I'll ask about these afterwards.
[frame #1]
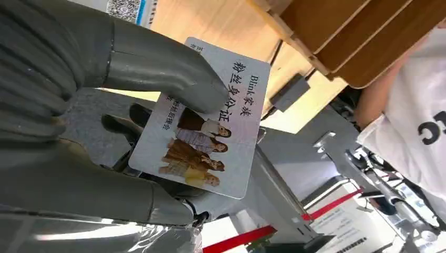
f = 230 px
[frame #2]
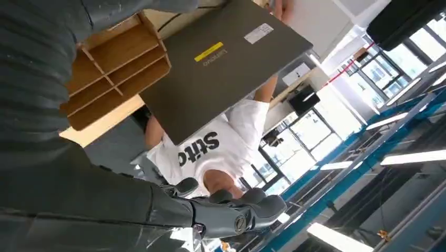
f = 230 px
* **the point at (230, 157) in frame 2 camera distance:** 3 ft.
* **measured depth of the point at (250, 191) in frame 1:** 5 ft.
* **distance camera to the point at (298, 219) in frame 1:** 4 ft.
